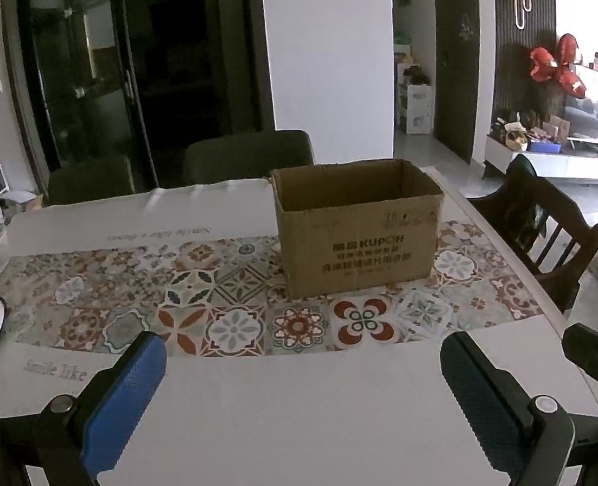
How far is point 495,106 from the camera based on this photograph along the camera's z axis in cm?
215.2

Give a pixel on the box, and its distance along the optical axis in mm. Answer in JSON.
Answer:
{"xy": [355, 227], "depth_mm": 428}

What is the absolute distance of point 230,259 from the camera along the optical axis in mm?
587

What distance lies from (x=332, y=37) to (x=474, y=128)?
1.86 metres

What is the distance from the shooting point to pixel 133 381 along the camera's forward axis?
0.287ft

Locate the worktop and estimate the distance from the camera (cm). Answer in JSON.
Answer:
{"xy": [307, 440], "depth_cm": 30.7}

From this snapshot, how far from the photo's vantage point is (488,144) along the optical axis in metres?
2.27

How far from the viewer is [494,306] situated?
43.4 centimetres

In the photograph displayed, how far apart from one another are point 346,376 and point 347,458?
0.11 meters

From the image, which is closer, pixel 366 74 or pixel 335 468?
pixel 335 468

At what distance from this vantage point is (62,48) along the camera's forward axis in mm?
1276

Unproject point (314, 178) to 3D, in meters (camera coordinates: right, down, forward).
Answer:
(0.025, -0.103, 0.533)

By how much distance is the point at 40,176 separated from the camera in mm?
1576

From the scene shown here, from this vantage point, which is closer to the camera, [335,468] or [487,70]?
[335,468]

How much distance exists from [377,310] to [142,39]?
1729 millimetres

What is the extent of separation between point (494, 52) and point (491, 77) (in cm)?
21.3

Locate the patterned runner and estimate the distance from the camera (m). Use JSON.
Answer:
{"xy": [221, 298], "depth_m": 0.505}

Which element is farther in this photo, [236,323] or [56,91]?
[56,91]

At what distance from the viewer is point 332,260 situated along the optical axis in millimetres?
454

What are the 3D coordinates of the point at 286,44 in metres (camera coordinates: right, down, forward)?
(-0.060, -0.890, 1.309)
